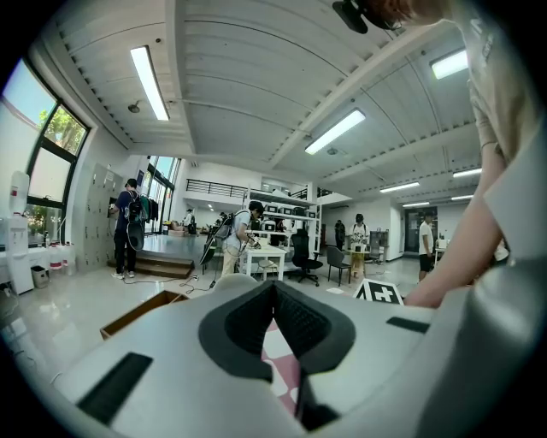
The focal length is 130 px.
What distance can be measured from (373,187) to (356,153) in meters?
2.535

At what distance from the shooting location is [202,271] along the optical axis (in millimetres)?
2455

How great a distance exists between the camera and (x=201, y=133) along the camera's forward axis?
221.5 cm

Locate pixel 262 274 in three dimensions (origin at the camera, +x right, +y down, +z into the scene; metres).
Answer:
(-0.219, 1.262, 2.770)

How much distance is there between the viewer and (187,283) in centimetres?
191.4

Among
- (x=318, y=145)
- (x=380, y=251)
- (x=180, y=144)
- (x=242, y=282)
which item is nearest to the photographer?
(x=242, y=282)

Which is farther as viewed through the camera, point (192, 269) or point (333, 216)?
point (333, 216)

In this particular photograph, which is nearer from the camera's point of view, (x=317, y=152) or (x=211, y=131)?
(x=211, y=131)

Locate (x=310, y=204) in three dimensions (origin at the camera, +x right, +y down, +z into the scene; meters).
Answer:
(1.101, -0.390, 3.625)

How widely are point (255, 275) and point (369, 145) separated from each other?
12.102 ft

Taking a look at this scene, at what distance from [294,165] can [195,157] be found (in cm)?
263.4

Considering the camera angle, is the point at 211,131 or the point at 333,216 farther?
the point at 333,216

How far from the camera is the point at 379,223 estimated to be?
179.19 inches

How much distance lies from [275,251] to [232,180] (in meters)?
4.193

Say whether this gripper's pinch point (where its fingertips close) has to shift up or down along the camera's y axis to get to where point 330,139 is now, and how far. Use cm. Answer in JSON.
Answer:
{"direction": "up", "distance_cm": 129.8}

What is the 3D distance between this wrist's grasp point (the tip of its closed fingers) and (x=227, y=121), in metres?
2.706

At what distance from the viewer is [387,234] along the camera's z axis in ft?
14.201

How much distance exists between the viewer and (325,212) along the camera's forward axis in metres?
6.147

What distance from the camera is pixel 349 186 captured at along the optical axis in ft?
14.530

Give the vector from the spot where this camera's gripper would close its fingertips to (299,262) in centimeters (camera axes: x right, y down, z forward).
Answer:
(56.3, 87.6, 250.8)

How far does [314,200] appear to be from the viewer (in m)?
3.943

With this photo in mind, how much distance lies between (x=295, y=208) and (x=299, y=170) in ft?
4.293

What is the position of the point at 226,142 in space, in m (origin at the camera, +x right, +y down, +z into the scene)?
(-1.020, -1.702, 2.557)

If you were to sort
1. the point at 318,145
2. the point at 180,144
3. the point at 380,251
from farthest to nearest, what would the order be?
the point at 380,251, the point at 180,144, the point at 318,145

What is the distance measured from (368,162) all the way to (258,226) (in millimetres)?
3104

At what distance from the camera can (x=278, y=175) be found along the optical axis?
3.598 metres

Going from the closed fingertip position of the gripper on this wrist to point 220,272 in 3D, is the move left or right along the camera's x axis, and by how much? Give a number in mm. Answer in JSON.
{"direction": "left", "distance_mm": 1185}
